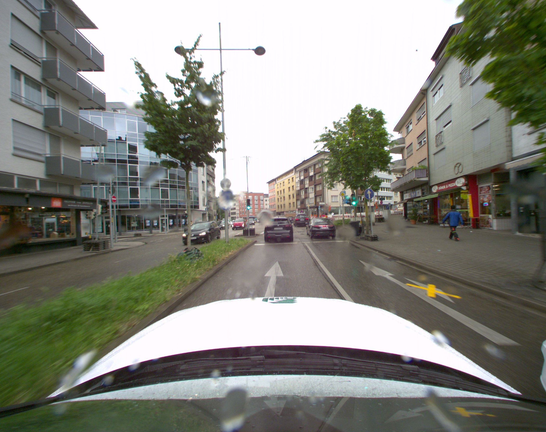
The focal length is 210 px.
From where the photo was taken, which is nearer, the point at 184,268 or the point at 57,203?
the point at 184,268

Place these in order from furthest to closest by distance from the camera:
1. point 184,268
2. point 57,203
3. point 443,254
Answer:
point 57,203 → point 443,254 → point 184,268

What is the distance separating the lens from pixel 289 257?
792 centimetres

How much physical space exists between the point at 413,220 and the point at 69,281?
78.4 feet

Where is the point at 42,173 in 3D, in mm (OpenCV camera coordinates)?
(-13502, -2482, 12592)

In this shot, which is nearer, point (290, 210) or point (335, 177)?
point (335, 177)

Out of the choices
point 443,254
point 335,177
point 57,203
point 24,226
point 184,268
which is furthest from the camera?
point 335,177

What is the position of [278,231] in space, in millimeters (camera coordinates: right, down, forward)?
(320, 884, 12539)

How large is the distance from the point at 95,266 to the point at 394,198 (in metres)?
72.9

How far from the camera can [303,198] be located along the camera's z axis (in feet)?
214

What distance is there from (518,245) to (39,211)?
27.6 m

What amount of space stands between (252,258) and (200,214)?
35070mm

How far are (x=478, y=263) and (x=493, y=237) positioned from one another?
19.4 feet

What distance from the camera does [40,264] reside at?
361 inches

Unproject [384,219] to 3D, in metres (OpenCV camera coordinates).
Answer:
(14.62, 0.49, 27.21)

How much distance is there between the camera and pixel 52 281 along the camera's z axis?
6.22 metres

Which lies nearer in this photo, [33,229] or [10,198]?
[10,198]

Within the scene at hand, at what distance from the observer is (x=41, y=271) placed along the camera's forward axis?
27.4 ft

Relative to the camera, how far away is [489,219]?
13096 mm

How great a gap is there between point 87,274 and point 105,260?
3121 mm

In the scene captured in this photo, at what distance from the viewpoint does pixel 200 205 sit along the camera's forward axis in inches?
1560

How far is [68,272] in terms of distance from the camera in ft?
24.1

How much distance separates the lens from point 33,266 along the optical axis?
8855 millimetres
